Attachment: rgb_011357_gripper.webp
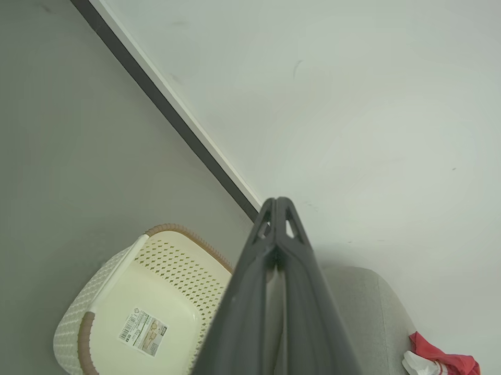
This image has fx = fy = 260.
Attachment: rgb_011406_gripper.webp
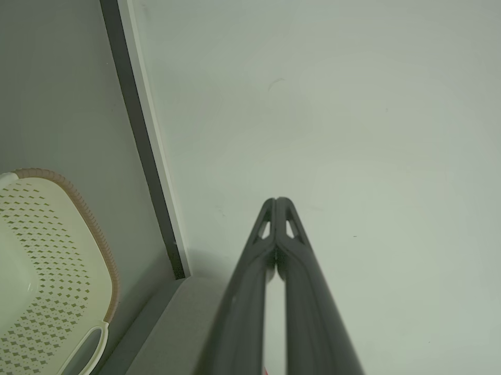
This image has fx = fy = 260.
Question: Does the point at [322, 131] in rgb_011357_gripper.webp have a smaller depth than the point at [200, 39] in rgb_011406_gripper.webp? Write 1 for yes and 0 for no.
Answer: 0

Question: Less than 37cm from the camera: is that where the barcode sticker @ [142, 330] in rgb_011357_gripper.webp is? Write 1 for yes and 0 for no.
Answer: 0

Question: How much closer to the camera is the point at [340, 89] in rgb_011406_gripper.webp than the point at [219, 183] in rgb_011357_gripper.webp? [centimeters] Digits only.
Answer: 36.2

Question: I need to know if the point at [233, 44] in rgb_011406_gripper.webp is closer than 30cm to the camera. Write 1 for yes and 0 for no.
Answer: 0

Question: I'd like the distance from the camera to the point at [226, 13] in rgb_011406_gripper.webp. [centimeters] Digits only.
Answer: 44.3

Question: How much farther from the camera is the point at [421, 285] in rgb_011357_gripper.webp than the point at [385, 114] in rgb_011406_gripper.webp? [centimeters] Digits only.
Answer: 41.3

